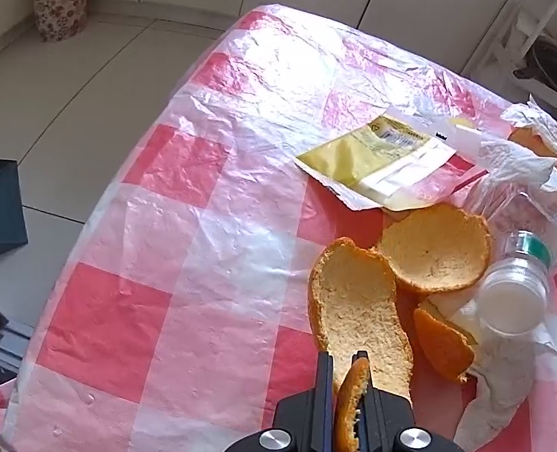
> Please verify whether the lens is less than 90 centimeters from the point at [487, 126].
Yes.
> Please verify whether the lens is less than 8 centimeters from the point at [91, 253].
No.
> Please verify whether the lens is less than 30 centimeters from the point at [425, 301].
Yes.
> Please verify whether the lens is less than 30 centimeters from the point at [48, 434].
Yes.
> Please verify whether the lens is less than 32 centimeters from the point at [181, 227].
Yes.
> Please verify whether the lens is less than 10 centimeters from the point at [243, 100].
No.
